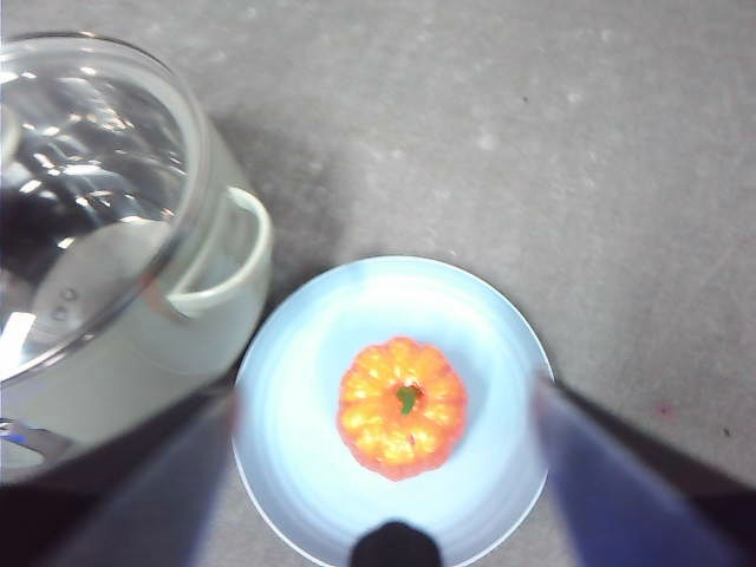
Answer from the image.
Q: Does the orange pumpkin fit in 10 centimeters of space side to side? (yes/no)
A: yes
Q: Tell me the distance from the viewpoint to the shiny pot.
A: ~40.2 centimeters
